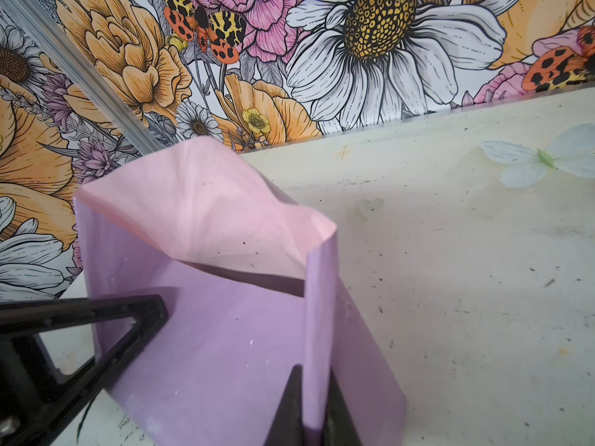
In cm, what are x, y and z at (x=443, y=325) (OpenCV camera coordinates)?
(12.4, 8.2, 20.2)

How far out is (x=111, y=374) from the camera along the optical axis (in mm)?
130

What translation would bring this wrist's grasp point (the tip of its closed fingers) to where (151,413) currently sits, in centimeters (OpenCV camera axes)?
(-7.2, 2.9, 2.6)

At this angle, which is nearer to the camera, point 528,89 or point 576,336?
point 576,336

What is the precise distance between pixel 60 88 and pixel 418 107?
74.5 cm

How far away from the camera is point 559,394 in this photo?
5.87 inches

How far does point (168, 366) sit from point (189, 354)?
0.039 feet

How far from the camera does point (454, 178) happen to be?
0.29m

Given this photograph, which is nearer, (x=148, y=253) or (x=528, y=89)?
(x=148, y=253)

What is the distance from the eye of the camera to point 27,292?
528 mm

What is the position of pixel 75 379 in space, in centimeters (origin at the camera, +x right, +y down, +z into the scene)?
(-12.2, 8.1, 14.1)

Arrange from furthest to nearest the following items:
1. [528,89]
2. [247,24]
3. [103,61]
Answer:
[103,61] > [247,24] > [528,89]

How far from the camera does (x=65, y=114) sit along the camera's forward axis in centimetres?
59.6

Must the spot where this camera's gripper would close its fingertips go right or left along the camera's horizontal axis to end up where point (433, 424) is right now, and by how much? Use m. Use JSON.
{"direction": "right", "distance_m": 0.093}

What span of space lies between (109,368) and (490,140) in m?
0.42

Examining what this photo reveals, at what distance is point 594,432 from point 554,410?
1.8 centimetres

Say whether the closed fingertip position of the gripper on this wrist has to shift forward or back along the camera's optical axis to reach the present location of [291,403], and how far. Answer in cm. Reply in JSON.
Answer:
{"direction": "back", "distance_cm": 2.1}

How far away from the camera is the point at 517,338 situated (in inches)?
6.93

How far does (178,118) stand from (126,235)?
589 mm

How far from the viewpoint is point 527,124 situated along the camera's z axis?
0.976 ft

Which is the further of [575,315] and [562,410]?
[575,315]

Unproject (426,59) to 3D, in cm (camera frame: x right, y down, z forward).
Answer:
(19.1, -22.4, 36.9)

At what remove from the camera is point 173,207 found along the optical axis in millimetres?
139

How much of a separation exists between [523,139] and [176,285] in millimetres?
387

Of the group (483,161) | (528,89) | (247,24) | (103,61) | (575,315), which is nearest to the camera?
(575,315)

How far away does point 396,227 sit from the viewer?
11.19 inches

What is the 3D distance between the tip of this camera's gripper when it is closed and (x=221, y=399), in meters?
0.05
